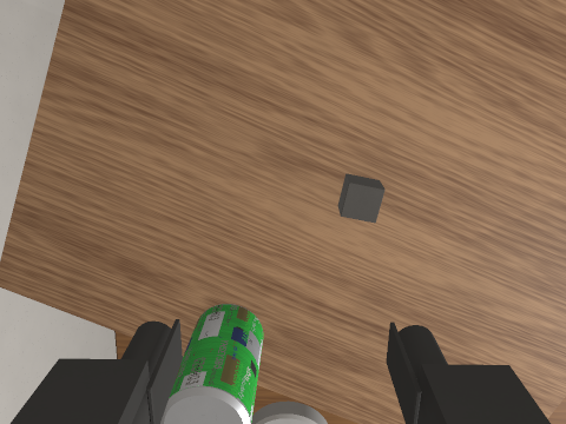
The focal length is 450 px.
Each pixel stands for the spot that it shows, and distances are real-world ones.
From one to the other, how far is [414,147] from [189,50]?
7.83 inches

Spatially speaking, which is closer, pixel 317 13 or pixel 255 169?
pixel 317 13

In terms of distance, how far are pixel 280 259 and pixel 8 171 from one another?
0.543m

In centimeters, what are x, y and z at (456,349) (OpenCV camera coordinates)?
(16.8, 13.3, 43.7)

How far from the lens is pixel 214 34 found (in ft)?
1.166

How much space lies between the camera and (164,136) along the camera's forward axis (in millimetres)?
383

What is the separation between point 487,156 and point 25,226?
1.346 feet

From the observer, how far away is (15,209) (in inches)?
16.12

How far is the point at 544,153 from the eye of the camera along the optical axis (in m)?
0.374

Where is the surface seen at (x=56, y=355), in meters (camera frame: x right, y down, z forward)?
(-0.450, 0.284, 0.905)

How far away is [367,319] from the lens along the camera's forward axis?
16.97 inches

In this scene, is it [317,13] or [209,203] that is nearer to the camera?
[317,13]

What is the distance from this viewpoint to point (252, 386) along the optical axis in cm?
35.4

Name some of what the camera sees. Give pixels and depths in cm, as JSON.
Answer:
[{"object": "can", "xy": [218, 370], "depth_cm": 33.7}, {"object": "block", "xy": [361, 198], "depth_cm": 36.2}]

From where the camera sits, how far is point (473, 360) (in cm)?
44.1

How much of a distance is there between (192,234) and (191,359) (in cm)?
11.0

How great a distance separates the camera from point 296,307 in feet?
1.411

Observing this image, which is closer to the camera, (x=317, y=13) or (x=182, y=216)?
(x=317, y=13)
